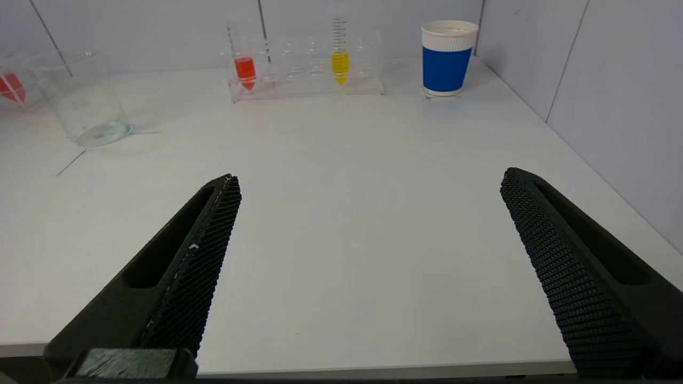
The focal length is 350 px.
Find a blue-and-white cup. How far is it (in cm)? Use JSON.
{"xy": [449, 35], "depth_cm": 45.6}
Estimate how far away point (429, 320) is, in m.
0.24
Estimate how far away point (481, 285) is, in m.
0.26
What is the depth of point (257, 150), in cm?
42.5
